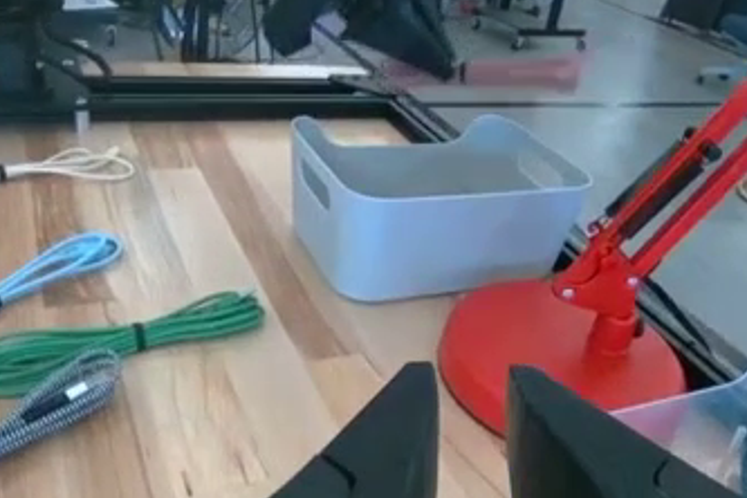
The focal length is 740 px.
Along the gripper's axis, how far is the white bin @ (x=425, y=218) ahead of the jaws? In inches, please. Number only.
13.4
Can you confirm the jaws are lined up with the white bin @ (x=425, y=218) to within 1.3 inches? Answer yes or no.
no
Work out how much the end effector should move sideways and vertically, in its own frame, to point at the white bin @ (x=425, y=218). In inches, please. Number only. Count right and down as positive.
(0.1, 2.9)
